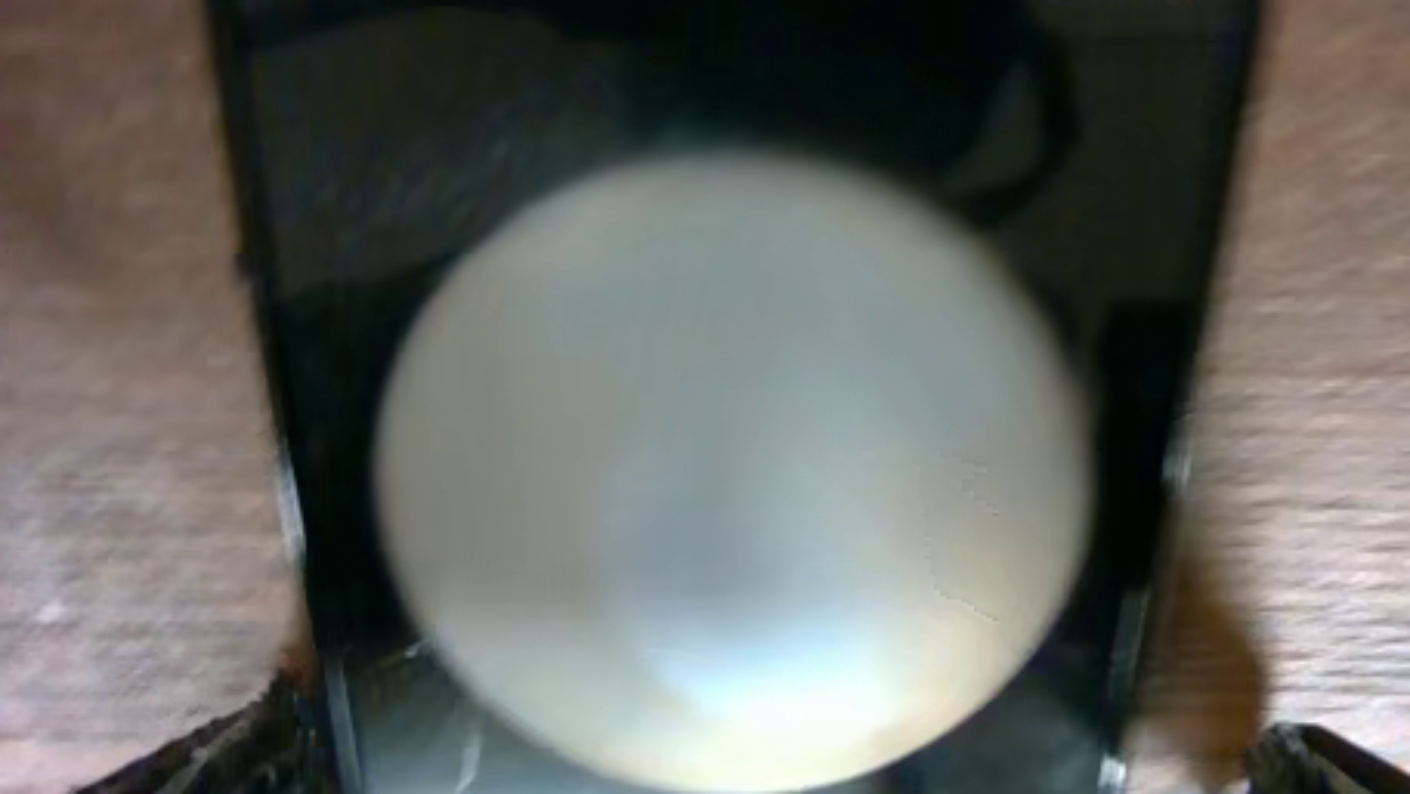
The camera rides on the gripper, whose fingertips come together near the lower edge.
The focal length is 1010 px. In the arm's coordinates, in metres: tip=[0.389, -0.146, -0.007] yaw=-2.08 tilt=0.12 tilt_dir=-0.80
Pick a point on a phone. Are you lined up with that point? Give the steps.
Phone: pixel (502, 26)
Going straight down, the gripper lands at: (792, 770)
Gap right in the image ≈ -0.022 m
Gap up in the image ≈ 0.066 m
Image right, in the arm's axes = (cos(yaw), sin(yaw)) = (cos(-2.08), sin(-2.08)) = (-0.487, -0.873)
Image up, in the arm's axes = (-sin(yaw), cos(yaw)) = (0.873, -0.487)
Move = gap right × image right + gap up × image up = -0.022 × (-0.487, -0.873) + 0.066 × (0.873, -0.487) = (0.068, -0.013) m
New position = tip + move = (0.389, -0.146) + (0.068, -0.013) = (0.457, -0.159) m
Distance to move = √(0.068² + (-0.013)²) = 0.069 m
Lined up (within 0.02 m)? 0.069 ≥ 0.02, so no
